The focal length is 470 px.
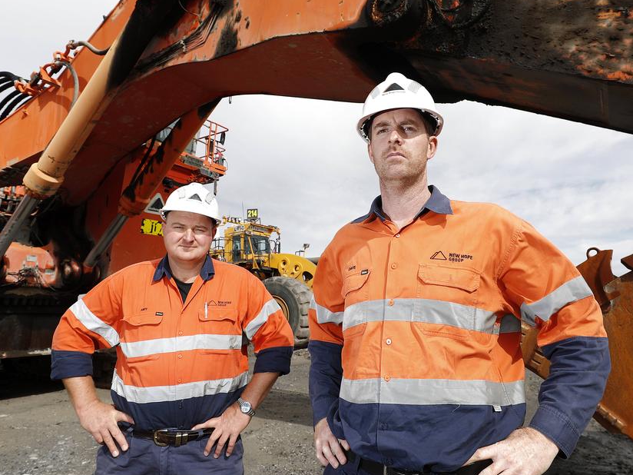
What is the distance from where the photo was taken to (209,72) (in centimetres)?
329

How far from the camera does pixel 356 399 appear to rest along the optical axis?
1.50m

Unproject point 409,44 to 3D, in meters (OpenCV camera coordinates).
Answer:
(0.43, -0.90, 2.21)

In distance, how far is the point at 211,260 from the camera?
97.3 inches

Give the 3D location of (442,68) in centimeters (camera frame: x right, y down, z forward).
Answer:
(58, -78, 221)

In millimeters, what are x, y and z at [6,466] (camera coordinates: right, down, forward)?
(-2429, 1798, 3536)

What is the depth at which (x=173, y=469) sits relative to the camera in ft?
6.55

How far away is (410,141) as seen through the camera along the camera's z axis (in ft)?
5.32

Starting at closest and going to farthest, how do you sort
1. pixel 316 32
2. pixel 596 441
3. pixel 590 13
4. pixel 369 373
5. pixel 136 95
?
pixel 369 373, pixel 590 13, pixel 316 32, pixel 136 95, pixel 596 441

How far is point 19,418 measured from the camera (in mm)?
4788

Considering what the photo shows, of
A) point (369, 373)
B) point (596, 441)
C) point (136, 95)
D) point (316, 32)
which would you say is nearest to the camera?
point (369, 373)

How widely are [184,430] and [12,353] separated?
458 centimetres

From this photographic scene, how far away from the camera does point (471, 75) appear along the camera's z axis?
215 cm

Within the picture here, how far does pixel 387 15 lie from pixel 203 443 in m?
2.11

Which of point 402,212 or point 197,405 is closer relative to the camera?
point 402,212

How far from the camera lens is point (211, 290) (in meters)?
2.32

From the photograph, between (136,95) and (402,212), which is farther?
(136,95)

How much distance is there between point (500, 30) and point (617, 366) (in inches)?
71.3

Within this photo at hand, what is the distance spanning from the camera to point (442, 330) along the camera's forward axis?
1437mm

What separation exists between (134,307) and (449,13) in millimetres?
1979

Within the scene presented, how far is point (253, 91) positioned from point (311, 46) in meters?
0.90

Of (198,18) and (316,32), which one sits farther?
(198,18)

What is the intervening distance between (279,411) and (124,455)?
3.48 metres
